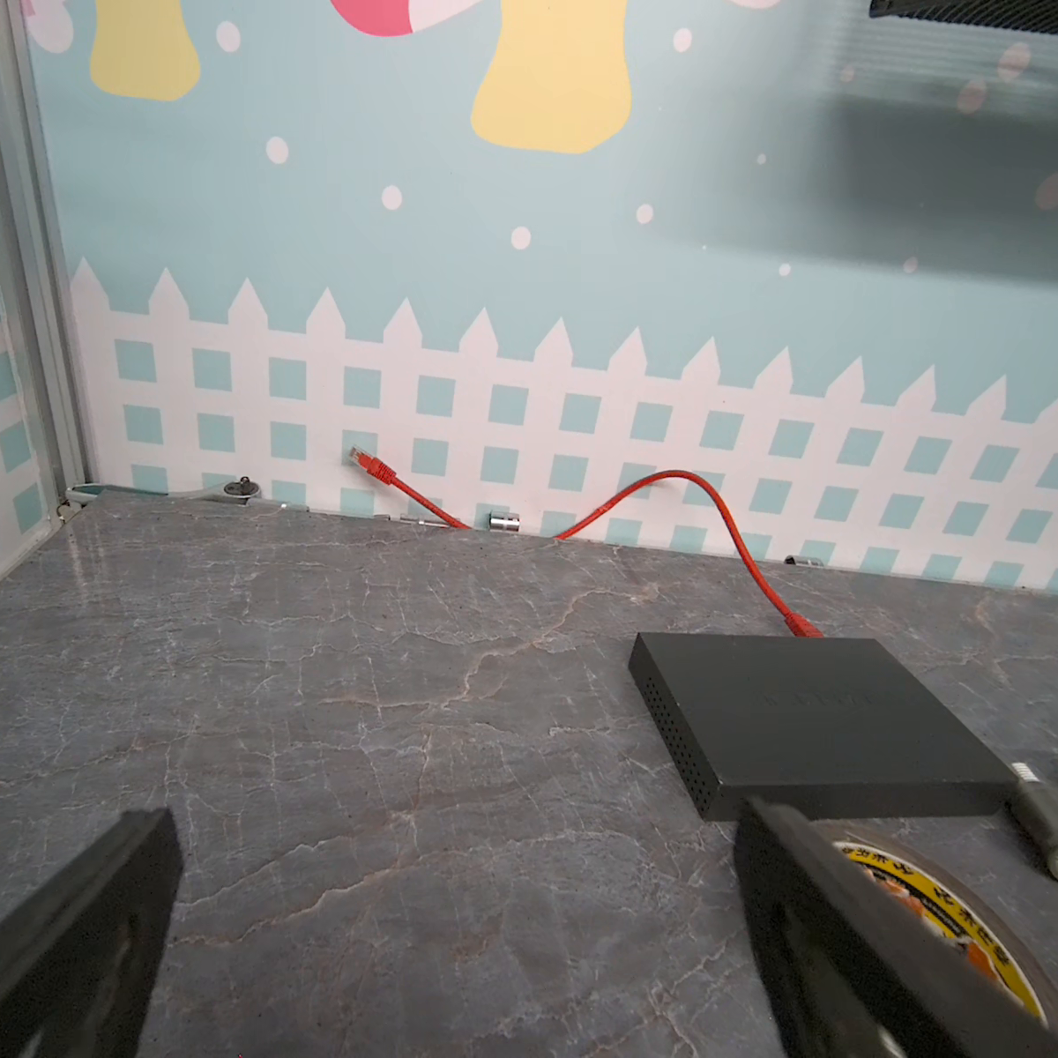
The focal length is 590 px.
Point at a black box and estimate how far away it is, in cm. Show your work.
Position in the image: (807, 725)
Edge pixels: (658, 726), (964, 726)
Span in the image = 964 − 658 = 306 px
Actual span ≈ 16.3 cm
Depth = focal length × actual span ÷ span in the image = 590 × 16.3 ÷ 306 = 31.4 cm
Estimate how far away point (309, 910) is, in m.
0.222
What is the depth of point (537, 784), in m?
0.282
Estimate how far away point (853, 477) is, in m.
0.513
